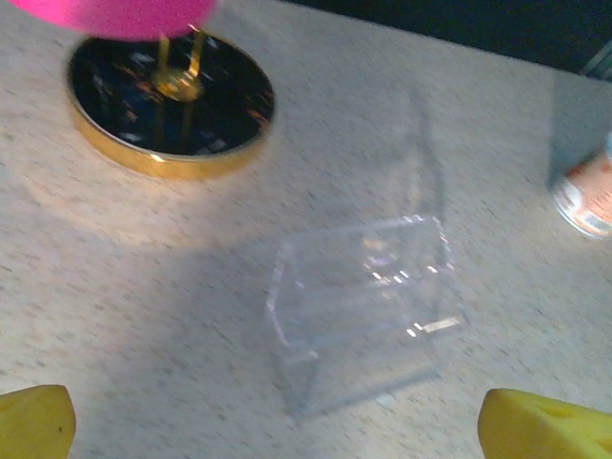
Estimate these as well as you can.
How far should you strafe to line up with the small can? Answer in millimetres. Right: 280 millimeters
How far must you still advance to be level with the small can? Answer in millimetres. Approximately 301 millimeters
